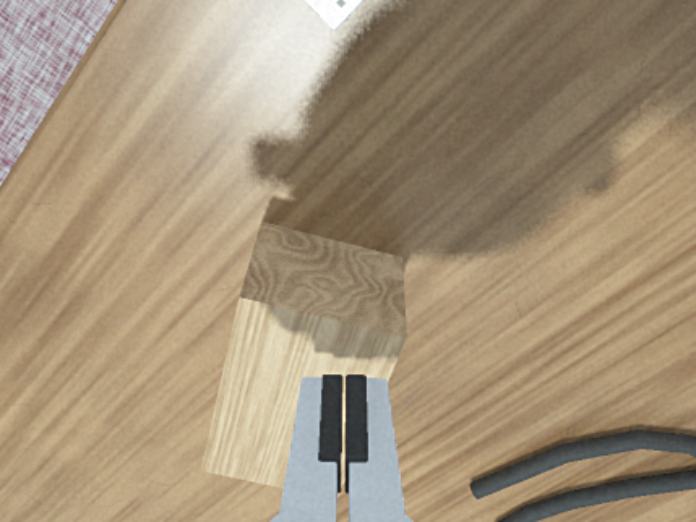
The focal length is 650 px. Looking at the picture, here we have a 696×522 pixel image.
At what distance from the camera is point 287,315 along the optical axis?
0.536 feet

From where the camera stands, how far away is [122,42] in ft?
0.543

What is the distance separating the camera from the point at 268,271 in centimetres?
17.3

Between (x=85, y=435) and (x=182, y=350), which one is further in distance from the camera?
(x=85, y=435)

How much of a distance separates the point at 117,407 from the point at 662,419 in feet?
0.648

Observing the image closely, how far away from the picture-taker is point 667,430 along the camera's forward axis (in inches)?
9.20

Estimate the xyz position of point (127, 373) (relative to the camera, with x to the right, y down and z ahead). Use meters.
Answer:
(-0.079, 0.040, 0.229)

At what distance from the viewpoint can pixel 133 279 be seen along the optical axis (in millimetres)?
206

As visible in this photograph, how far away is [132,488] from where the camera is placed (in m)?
0.265

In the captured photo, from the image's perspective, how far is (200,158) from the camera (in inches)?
7.17

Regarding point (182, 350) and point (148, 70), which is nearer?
point (148, 70)

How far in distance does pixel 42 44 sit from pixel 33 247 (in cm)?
73.3

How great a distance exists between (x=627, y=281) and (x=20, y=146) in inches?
35.33

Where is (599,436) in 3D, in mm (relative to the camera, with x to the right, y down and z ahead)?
(91, 64, 236)

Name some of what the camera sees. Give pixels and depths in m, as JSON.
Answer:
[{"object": "block", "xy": [299, 334], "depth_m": 0.167}]

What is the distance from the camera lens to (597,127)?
6.82 inches

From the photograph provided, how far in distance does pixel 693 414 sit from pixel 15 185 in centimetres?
23.5
